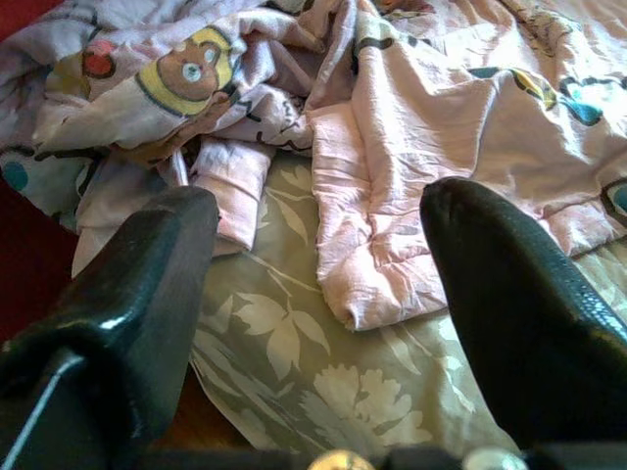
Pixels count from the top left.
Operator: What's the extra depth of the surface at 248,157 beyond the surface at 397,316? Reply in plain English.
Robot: From the viewpoint, the surface at 248,157 is farther than the surface at 397,316 by approximately 0.069 m.
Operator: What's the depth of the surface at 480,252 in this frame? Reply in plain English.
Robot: The surface at 480,252 sits 0.075 m from the camera.
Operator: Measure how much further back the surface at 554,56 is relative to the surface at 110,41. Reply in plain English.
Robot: The front-to-back separation from the surface at 110,41 back to the surface at 554,56 is 0.202 m.
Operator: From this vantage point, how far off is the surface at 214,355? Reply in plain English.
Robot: Looking through the camera, the surface at 214,355 is about 0.375 m away.
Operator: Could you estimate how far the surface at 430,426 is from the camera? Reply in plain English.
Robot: The distance between the lens and the surface at 430,426 is 0.258 m.
